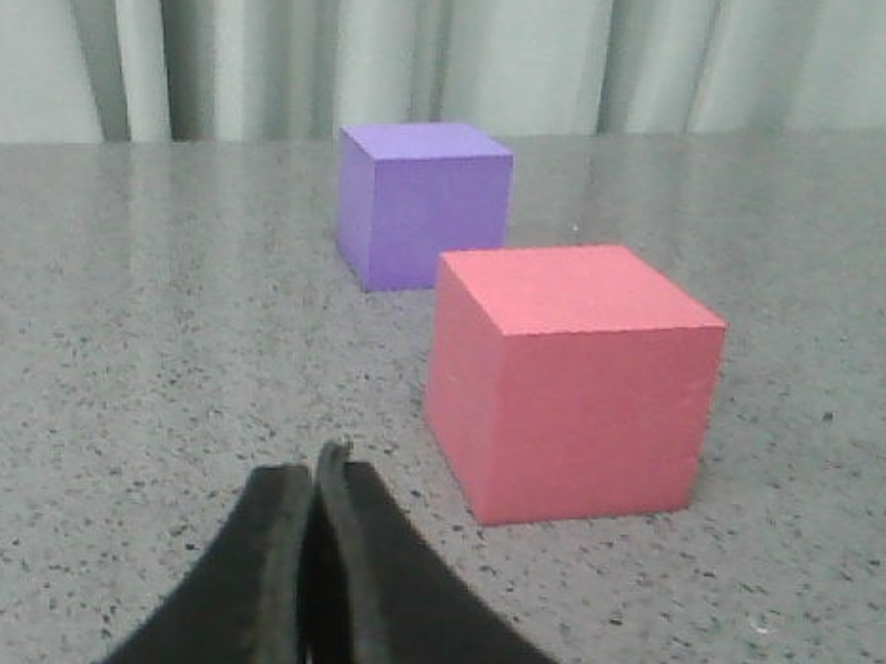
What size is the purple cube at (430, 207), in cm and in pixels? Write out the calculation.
True size: about 7.8 cm
Edges: (339, 207), (508, 207)
Size in the image = 508 - 339 = 169 px
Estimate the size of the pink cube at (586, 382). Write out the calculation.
True size: about 8.3 cm
Edges: (427, 389), (716, 377)
Size in the image = sqrt((716 - 427)^2 + (389 - 377)^2) = 289 px
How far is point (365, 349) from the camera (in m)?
0.35
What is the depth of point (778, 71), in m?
0.68
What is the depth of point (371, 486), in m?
0.11
